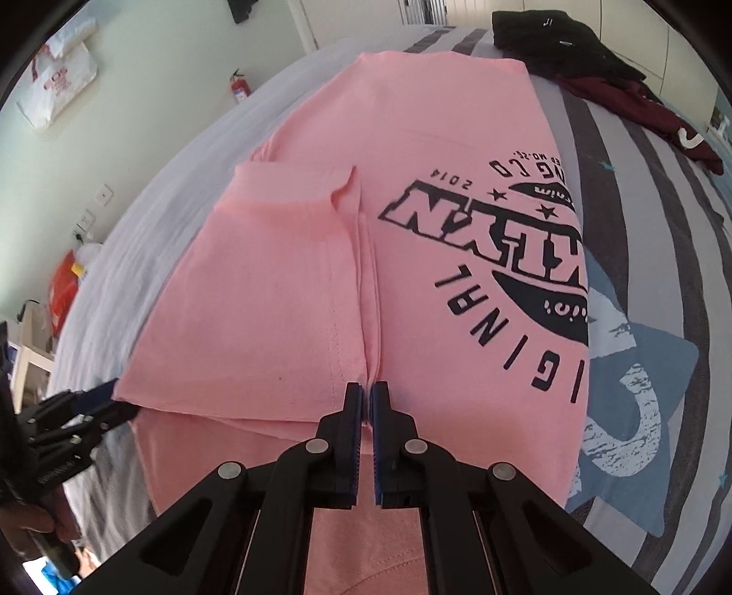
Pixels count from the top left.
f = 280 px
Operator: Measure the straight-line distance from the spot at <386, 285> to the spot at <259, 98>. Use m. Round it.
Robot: 0.49
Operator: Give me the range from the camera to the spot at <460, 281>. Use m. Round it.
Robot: 0.14
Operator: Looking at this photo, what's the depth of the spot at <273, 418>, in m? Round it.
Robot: 0.13
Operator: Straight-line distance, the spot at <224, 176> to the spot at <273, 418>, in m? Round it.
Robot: 0.26
